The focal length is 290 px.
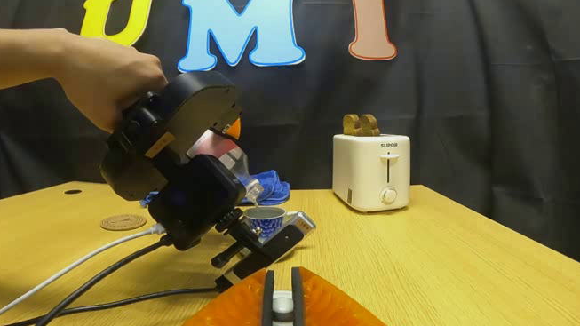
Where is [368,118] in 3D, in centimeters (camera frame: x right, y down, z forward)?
(17.1, -10.8, 59.5)

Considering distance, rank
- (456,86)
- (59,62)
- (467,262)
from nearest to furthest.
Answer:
1. (59,62)
2. (467,262)
3. (456,86)

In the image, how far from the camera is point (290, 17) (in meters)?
0.706

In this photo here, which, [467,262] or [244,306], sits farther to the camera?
[467,262]

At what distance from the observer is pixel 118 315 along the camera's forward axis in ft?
0.643

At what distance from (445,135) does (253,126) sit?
542 millimetres

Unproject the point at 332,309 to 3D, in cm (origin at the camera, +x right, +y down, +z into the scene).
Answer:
(1.8, 6.8, 10.2)

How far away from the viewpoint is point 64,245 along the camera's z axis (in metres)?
0.333

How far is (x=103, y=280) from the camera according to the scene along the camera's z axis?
0.838 feet

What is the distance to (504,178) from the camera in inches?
23.00

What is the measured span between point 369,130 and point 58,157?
97.0 centimetres

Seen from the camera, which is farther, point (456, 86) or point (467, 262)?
point (456, 86)

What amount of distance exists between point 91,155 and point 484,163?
3.919 feet

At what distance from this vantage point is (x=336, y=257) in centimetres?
35.7

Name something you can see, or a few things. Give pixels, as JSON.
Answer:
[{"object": "lid", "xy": [282, 306]}]

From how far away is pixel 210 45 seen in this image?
71.1cm

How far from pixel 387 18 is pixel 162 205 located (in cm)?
83.3

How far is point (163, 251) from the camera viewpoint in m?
0.361
